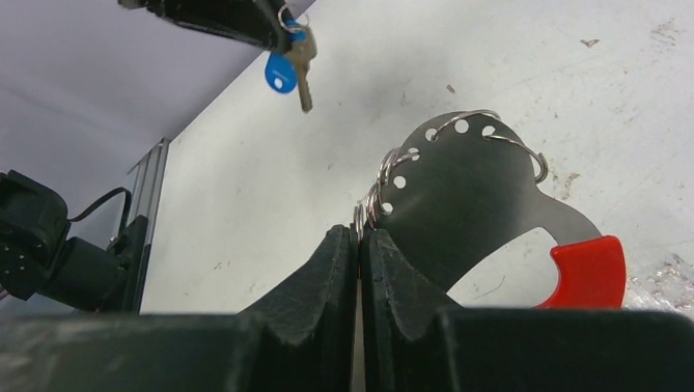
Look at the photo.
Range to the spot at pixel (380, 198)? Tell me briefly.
Depth: 0.144m.

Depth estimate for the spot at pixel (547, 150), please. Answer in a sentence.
The camera is 0.227m from the spot at pixel (547, 150).

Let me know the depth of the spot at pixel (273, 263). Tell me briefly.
Close to 0.335m.

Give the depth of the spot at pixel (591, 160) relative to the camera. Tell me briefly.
Looks like 0.207m.

